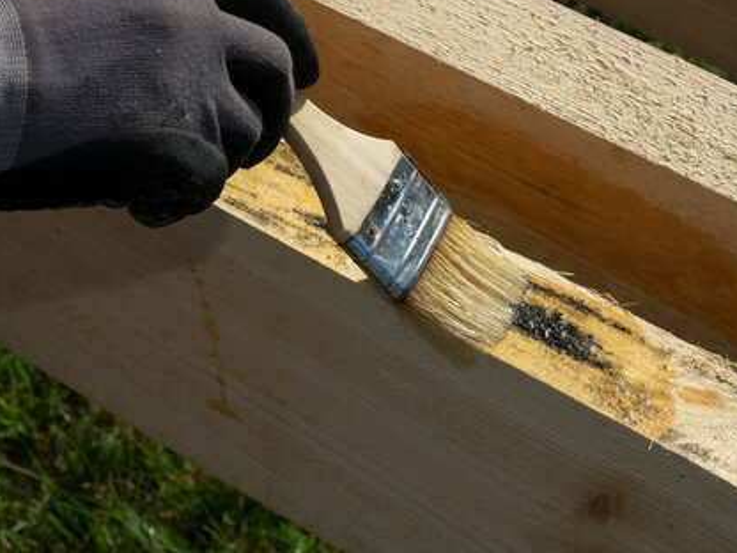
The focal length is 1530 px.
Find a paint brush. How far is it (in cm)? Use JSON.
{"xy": [406, 231], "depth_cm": 58.6}
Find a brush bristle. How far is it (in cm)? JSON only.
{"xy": [466, 288], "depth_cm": 59.3}
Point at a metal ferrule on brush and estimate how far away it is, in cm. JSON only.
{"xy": [401, 229], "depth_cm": 58.5}
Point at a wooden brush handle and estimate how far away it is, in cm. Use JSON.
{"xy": [341, 165], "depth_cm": 58.3}
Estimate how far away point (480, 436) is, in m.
0.583
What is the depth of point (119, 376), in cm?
67.9
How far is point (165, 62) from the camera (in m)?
0.548
